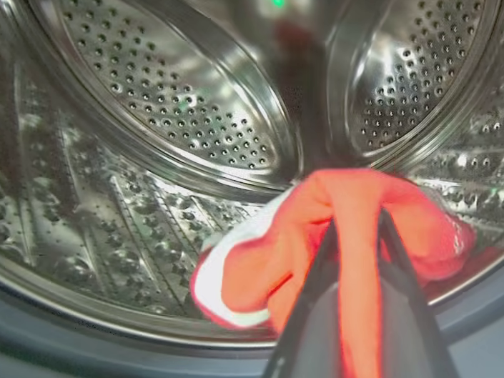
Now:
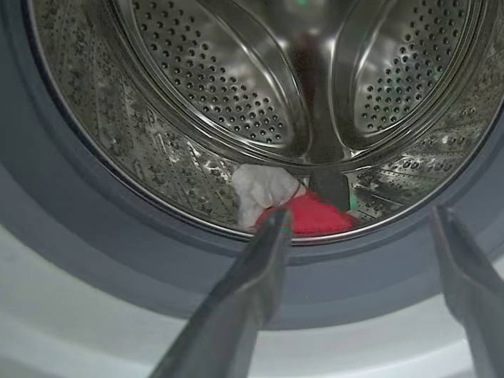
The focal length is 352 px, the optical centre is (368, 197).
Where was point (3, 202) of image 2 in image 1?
out of view
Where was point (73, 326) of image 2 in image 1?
out of view
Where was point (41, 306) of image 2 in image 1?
out of view
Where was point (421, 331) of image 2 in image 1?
out of view
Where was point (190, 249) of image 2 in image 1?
out of view
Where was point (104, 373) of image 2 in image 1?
out of view
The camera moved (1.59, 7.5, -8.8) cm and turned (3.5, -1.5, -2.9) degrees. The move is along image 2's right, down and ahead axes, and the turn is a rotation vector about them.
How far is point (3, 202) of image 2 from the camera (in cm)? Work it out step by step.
Same point in image 1: out of view, so can't triangulate
Depth ≈ 17.8 cm
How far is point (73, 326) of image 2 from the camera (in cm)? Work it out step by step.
Same point in image 1: out of view, so can't triangulate
Depth ≈ 24.2 cm
